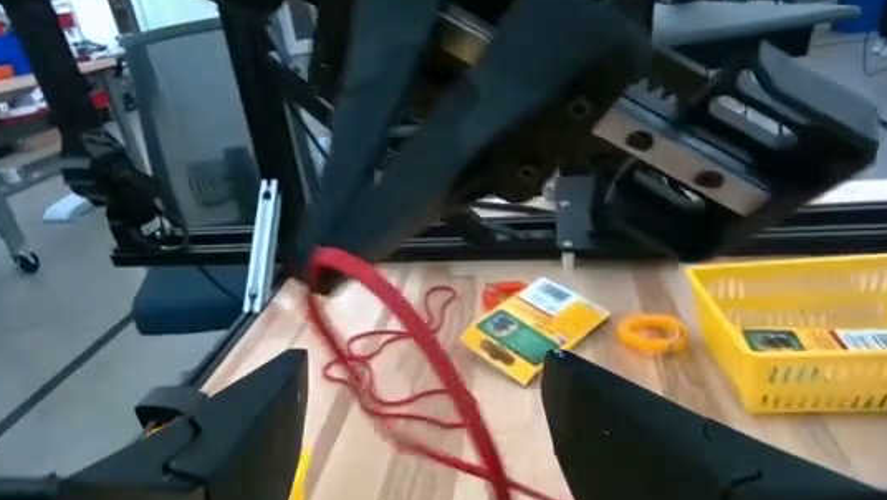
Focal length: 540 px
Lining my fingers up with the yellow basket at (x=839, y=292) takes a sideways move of 0.33 meters to the right.
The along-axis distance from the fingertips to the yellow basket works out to 0.27 meters.
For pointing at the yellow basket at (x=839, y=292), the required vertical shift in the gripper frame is down.
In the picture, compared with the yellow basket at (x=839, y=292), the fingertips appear lower.
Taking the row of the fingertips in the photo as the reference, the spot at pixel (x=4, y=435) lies below it.
